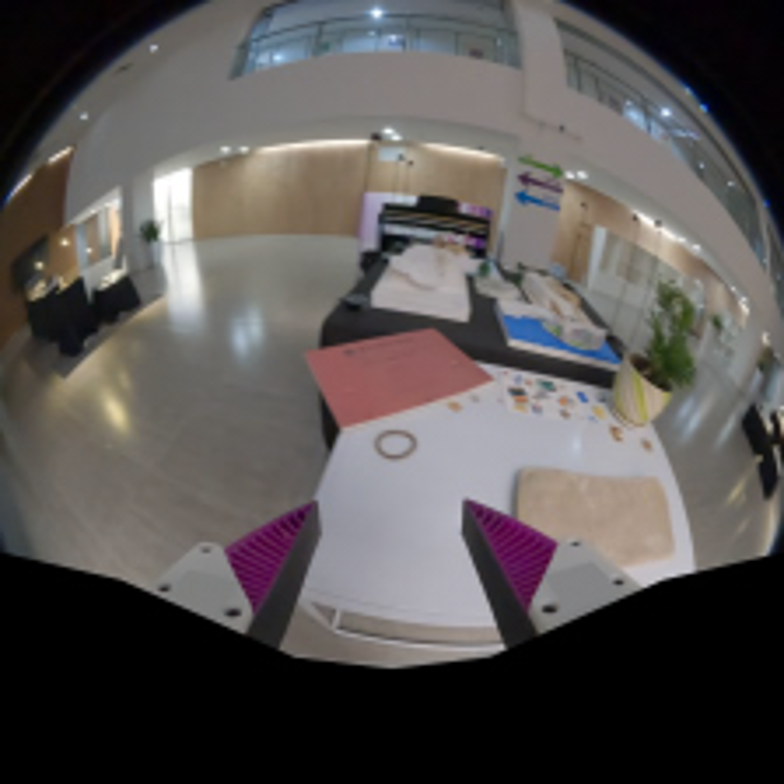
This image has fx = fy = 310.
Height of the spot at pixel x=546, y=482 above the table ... 2.6 cm
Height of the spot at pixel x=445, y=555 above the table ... 0.0 cm
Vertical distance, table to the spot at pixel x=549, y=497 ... 2.3 cm
